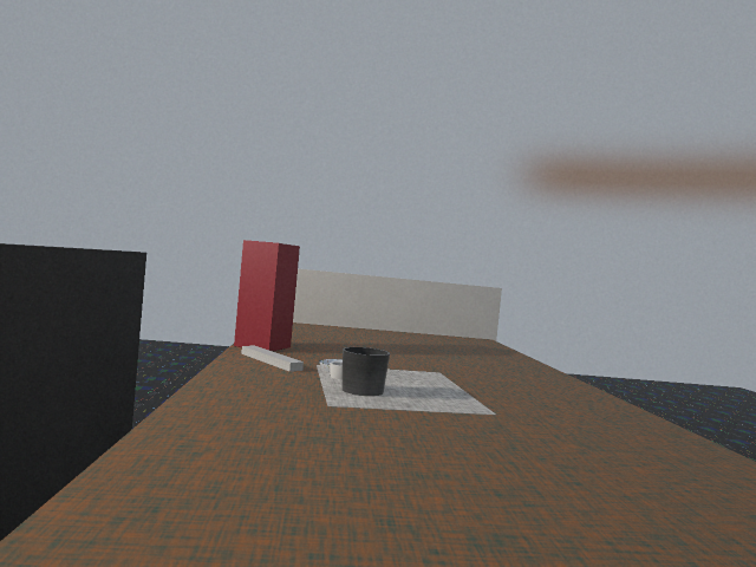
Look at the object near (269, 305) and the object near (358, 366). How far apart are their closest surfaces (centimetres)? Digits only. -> 25.6
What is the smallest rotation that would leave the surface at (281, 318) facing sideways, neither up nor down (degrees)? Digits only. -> 0
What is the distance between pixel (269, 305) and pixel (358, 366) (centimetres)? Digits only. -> 31.6
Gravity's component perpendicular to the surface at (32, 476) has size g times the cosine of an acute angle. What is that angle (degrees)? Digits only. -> 90
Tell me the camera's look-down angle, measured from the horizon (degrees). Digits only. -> 2
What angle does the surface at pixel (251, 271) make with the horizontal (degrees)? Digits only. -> 90
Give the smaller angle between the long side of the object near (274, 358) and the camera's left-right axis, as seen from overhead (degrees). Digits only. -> 47
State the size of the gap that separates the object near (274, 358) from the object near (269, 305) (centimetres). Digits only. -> 3.0
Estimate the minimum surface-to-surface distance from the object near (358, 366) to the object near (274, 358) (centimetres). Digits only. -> 10.7
